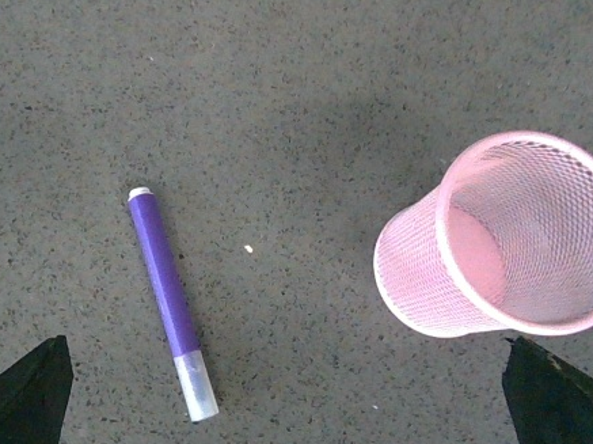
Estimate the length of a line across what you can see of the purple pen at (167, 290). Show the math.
Real size ≈ 13.1 cm
Opposite edges: (137, 187), (205, 418)
Size in the image = √((205 − 137)² + (418 − 187)²) = 241 px
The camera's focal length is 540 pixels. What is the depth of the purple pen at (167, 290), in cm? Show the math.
Distance from the camera = focal length × real size ÷ size in the image = 540 × 13.1 ÷ 241 = 29.4 cm
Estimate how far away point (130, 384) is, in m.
0.291
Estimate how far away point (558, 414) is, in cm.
8.6
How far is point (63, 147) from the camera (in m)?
0.322
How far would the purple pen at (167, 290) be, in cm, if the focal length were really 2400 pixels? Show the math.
Distance from the camera = focal length × real size ÷ size in the image = 2400 × 13.1 ÷ 241 = 130.5 cm
